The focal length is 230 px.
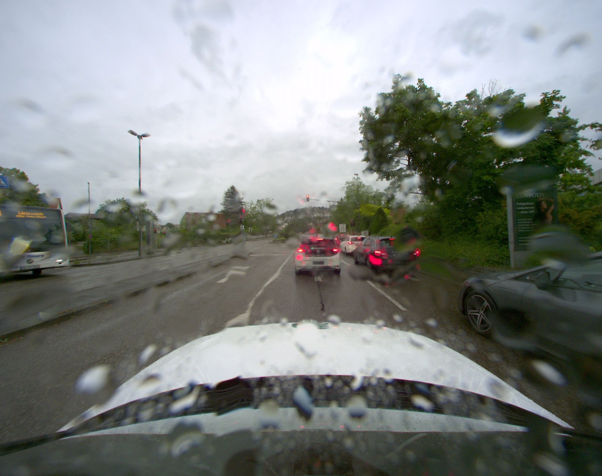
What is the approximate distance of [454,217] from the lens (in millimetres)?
11002

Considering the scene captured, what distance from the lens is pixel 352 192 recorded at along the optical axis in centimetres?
5619

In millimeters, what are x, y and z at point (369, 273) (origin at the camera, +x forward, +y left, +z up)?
(8921, -2708, -1359)

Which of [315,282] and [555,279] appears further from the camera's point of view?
[315,282]

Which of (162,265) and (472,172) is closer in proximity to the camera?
(472,172)

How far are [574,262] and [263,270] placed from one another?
898 cm

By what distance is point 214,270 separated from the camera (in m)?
10.4

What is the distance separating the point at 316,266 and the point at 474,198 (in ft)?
33.6

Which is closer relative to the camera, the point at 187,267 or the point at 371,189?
the point at 187,267

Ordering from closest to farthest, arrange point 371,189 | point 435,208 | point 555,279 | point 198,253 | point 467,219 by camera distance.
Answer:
point 555,279
point 467,219
point 435,208
point 198,253
point 371,189

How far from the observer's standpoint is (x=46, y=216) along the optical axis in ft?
33.9

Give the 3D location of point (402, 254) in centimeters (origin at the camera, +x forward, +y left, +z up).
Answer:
(797, -357, -57)

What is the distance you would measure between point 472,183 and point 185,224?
82001 millimetres

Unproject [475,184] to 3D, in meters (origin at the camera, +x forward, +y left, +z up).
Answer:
(9.55, -7.44, 2.23)

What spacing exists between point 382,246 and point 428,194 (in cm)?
828

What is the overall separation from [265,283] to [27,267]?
10302 mm

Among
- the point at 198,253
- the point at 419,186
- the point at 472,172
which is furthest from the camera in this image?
the point at 198,253

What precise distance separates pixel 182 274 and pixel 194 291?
2492 millimetres

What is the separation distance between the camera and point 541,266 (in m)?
2.67

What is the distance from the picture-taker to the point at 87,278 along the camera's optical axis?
935 cm

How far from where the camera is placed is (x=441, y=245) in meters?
10.7

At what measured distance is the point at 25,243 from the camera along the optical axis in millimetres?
9899

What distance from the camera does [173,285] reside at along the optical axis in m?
7.43
